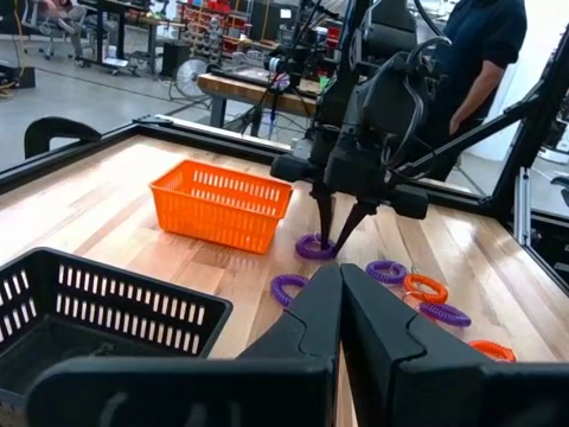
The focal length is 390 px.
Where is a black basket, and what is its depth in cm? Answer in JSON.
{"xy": [61, 307], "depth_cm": 29.3}
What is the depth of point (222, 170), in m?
0.515
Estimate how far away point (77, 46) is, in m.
4.243
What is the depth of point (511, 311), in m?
0.461
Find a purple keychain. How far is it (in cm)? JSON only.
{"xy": [287, 279], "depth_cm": 40.7}
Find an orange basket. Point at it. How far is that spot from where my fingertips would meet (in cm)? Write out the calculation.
Where the fingertips would meet: pixel (345, 284), depth ≈ 11.0 cm
Orange basket: pixel (221, 206), depth ≈ 41.9 cm
Ahead = object depth − fingertip depth = 41.9 − 11.0 = 30.9 cm
Right of the fingertips ≈ -10.7 cm
Down from the fingertips ≈ -3.1 cm
Straight-line distance = √(ahead² + right² + down²) = √(30.9² + (-10.7)² + (-3.1)²) = 32.8 cm
